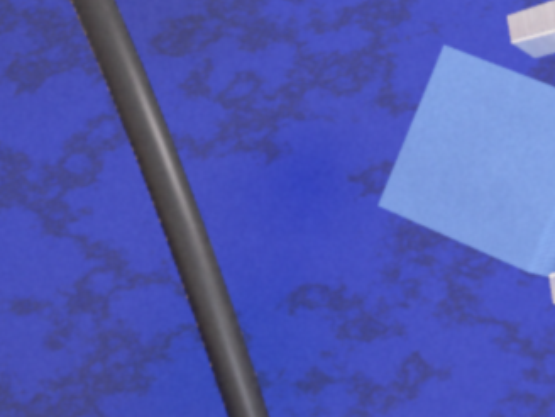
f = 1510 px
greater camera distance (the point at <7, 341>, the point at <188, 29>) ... The point at <188, 29>
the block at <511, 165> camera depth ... 0.481 m
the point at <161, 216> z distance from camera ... 0.361 m
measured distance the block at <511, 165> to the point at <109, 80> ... 0.165 m
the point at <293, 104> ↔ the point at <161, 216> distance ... 0.686 m
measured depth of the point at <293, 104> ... 1.043 m
